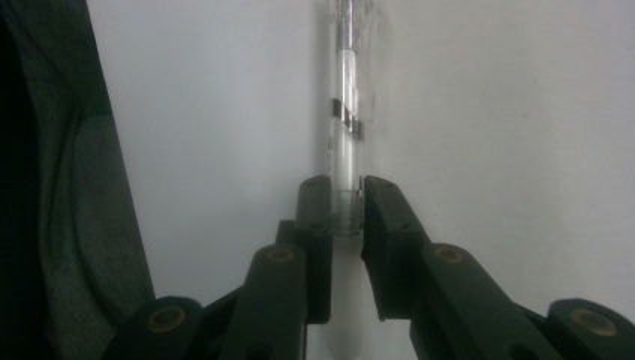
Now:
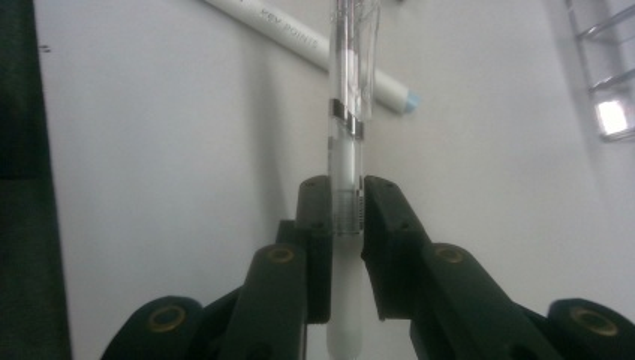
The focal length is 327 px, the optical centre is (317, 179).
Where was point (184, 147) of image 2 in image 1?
[226, 30]
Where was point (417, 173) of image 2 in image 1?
[530, 40]
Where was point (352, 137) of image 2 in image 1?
moved
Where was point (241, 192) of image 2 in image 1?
[294, 78]
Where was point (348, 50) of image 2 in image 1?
moved
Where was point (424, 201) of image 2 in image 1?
[541, 79]
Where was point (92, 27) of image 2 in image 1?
out of view
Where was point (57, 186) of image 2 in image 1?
[107, 82]
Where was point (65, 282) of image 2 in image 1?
[127, 178]
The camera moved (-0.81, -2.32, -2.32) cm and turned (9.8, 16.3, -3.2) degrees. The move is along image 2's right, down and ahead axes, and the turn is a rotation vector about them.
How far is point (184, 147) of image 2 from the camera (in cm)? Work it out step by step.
Match in image 1: (226, 30)
Lens distortion: small
Corrected for the turn = (226, 30) rotated by (-9.8, -16.3, 3.2) degrees = (132, 72)
Parallax in y = 72 - 147 = -75 px
Pixels from centre = 72 - 179 = -107 px
Depth = (focal length * move down - pixels from centre * move ahead) / parallax = (327 * (-2.32) - (-107) * (-2.32)) / (-75) = (-758.64 - 248.24) / (-75) = -1006.88 / (-75) = 13.4 cm
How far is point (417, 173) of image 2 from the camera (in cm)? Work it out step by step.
Match in image 1: (530, 40)
Lens distortion: small
Corrected for the turn = (530, 40) rotated by (-9.8, -16.3, 3.2) degrees = (413, 123)
Parallax in y = 123 - 173 = -50 px
Pixels from centre = 123 - 179 = -56 px
Depth = (focal length * move down - pixels from centre * move ahead) / parallax = (327 * (-2.32) - (-56) * (-2.32)) / (-50) = (-758.64 - 129.92) / (-50) = -888.56 / (-50) = 17.8 cm
